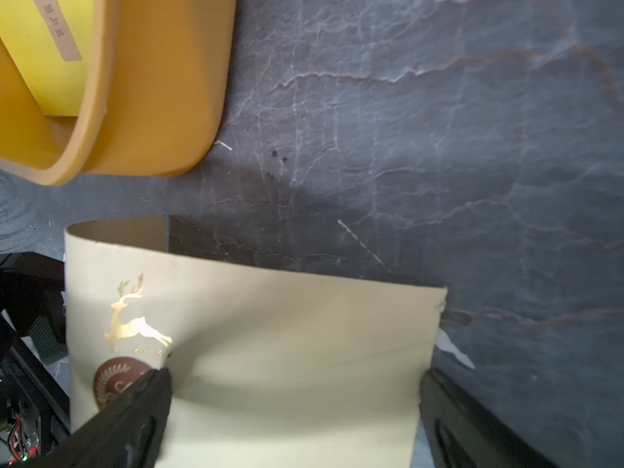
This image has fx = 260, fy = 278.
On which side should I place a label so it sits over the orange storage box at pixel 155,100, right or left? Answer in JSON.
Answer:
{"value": "left"}
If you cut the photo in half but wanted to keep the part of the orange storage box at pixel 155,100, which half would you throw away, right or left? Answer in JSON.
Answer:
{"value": "right"}
